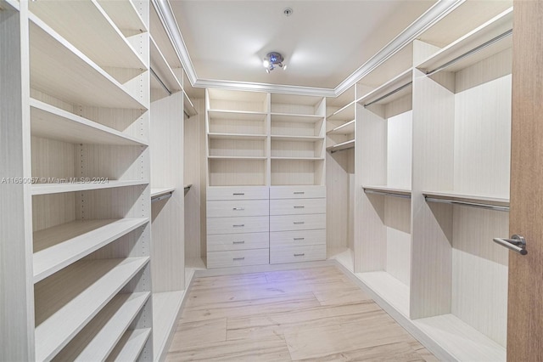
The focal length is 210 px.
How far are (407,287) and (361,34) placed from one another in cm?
242

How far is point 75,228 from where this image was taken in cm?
106

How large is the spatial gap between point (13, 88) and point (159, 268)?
1894 mm

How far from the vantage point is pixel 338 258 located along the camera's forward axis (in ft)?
9.18

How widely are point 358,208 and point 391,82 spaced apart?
51.1 inches

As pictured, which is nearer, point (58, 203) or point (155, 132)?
point (58, 203)

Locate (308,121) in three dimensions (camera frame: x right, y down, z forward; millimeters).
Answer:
(530, -847, 3039)

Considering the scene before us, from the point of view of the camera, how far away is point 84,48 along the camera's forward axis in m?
1.07

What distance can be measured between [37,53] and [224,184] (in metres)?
2.28

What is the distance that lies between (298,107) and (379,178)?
4.92ft

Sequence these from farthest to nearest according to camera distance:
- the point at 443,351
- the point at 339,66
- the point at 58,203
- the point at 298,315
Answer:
the point at 339,66
the point at 298,315
the point at 443,351
the point at 58,203

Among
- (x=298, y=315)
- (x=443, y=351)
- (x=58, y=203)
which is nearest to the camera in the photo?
(x=58, y=203)

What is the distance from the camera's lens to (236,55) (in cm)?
214

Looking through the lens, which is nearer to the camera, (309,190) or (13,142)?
(13,142)

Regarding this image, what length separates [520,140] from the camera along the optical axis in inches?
30.2

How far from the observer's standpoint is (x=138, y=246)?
4.10ft

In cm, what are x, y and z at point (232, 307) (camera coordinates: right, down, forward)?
(-35, 115, 194)

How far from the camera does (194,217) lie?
9.51 feet

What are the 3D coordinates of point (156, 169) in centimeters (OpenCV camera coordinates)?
(-110, -11, 202)

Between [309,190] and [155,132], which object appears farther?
[309,190]

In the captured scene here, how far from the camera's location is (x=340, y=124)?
3.23 m

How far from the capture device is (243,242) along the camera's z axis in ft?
8.43

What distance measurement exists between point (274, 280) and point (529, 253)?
2073 millimetres
